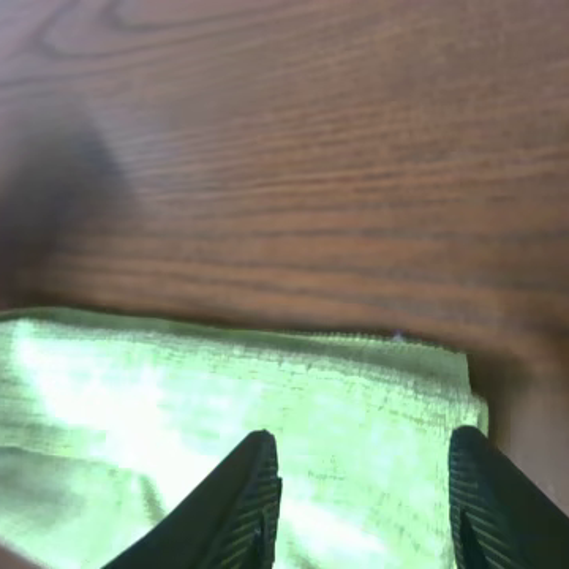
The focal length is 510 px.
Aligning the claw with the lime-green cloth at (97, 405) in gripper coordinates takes 117 millimetres left and 75 millimetres down.
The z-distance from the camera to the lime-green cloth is 230 millimetres.
